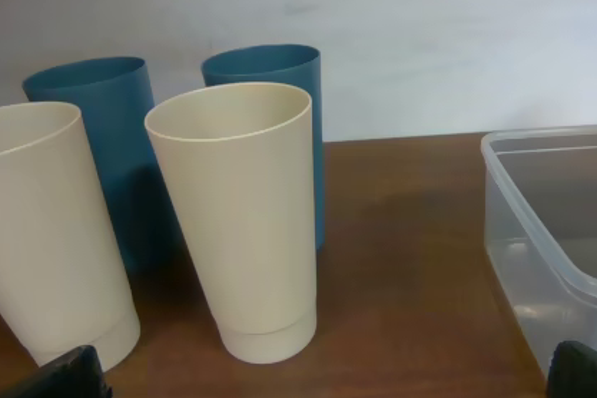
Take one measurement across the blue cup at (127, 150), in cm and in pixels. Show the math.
Actual size ≈ 17.1 cm
Edge pixels: (76, 61), (179, 241)
Size in pixels = sqrt((179 - 76)^2 + (241 - 61)^2) = 207 px
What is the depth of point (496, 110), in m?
0.607
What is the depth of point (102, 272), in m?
0.288
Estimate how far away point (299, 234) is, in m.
0.268
